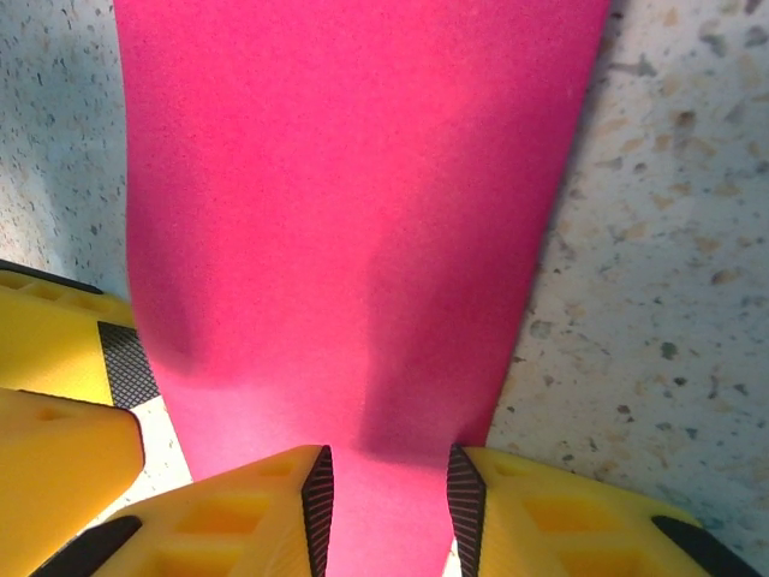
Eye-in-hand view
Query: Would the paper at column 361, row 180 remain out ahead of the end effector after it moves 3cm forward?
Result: no
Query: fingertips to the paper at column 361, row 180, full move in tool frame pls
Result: left: 0.6cm; up: 5.3cm; forward: 1.4cm
